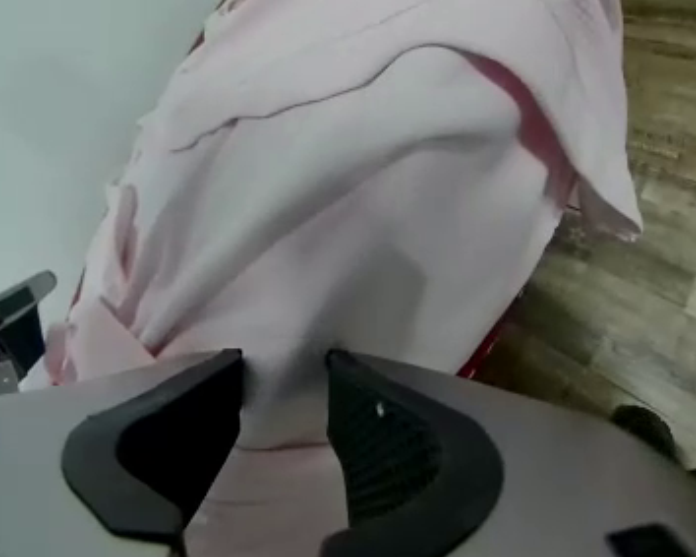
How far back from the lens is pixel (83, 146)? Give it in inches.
19.5 inches
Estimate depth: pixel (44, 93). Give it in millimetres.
371 millimetres
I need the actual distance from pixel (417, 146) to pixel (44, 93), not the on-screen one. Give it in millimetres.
847 millimetres
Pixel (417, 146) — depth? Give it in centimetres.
10.5 centimetres
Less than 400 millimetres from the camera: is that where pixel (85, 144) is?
no
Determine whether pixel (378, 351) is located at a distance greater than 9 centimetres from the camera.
yes
